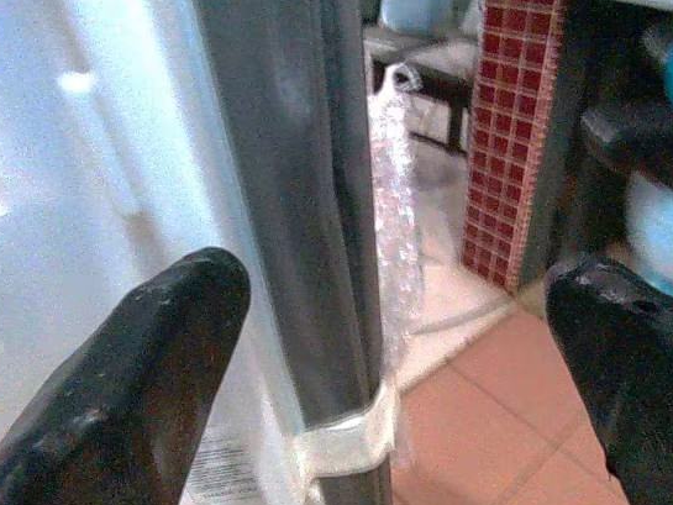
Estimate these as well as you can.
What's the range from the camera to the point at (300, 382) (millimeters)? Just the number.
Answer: 184
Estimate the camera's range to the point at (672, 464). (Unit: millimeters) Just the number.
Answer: 62
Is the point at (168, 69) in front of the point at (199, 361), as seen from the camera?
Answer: No.
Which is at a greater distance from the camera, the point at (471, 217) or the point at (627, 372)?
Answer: point at (471, 217)
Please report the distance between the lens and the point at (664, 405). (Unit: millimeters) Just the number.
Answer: 64
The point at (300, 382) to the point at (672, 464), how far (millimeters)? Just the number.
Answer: 136
